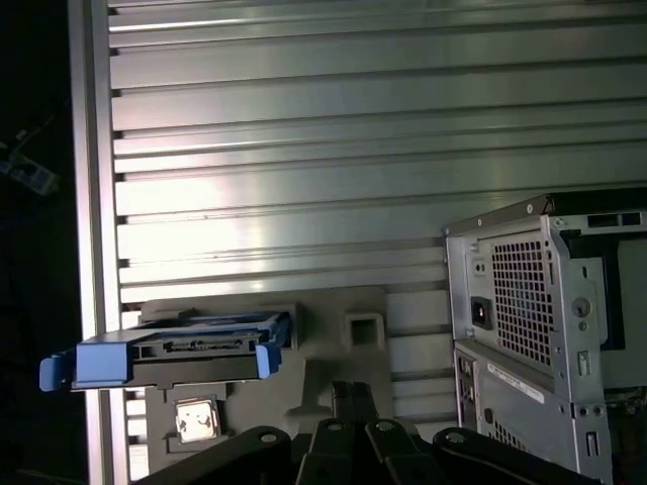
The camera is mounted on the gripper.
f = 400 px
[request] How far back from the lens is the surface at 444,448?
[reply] 0.103 m
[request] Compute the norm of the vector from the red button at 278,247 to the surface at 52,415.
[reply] red button not visible
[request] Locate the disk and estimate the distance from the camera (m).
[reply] 166,355, 0.206 m
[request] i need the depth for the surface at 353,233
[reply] 0.366 m
